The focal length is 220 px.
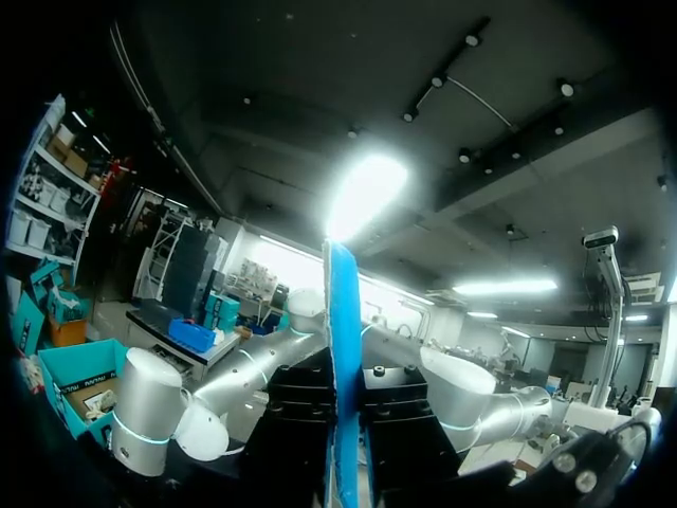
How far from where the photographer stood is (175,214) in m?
3.289

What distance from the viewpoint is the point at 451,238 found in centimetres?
283.3

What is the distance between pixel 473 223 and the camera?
2.404 meters

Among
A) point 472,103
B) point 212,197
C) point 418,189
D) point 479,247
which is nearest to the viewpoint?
point 472,103

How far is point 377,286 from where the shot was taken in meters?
4.695

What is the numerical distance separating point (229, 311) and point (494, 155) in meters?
2.596

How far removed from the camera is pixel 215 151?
254.7 cm

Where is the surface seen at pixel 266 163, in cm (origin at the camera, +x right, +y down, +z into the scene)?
(-103.3, -127.5, 257.7)

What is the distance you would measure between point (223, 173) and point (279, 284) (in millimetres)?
2399

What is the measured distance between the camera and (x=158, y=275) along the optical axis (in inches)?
117.67

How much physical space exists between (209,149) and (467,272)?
4634 millimetres

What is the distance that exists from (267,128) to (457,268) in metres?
3.606

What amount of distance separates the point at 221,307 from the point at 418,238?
8.967 feet

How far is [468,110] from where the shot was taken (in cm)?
115.2

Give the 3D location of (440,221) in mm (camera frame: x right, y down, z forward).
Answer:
(1080, -455, 2360)

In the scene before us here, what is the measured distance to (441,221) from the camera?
7.725ft

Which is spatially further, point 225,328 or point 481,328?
point 481,328

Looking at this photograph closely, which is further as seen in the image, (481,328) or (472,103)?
(481,328)

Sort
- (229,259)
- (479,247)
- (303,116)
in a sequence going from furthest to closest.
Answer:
(229,259) → (479,247) → (303,116)

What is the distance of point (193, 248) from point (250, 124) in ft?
4.807

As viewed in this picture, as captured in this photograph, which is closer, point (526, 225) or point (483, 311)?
point (526, 225)

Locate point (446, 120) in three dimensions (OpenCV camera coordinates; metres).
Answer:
(0.769, -1.076, 1.322)

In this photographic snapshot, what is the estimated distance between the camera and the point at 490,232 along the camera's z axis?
244.6 cm
